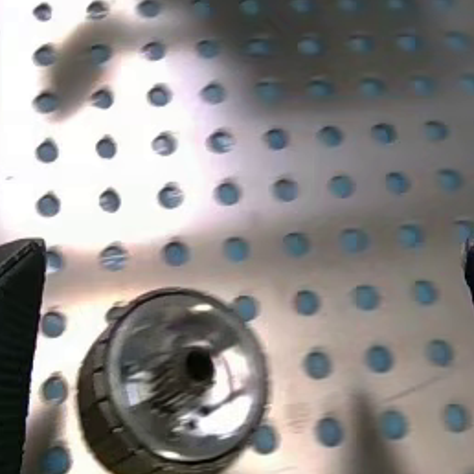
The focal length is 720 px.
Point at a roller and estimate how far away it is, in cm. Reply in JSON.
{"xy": [171, 386], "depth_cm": 13.0}
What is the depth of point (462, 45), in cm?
20.2
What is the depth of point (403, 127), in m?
0.18
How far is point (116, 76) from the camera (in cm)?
18.3
